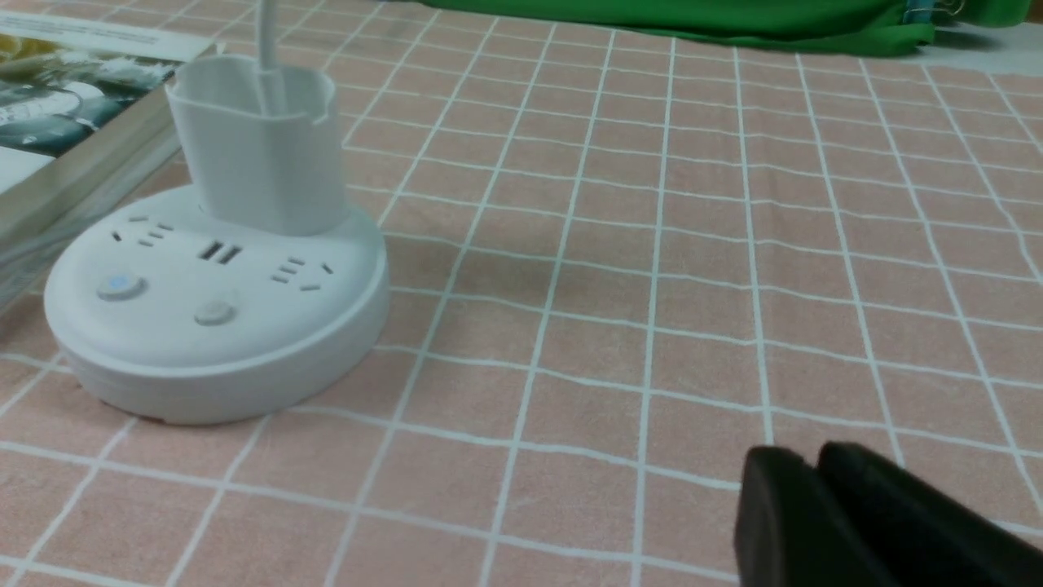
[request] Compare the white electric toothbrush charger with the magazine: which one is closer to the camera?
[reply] white electric toothbrush charger
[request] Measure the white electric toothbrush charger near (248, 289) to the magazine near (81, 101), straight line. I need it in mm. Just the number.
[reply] 180
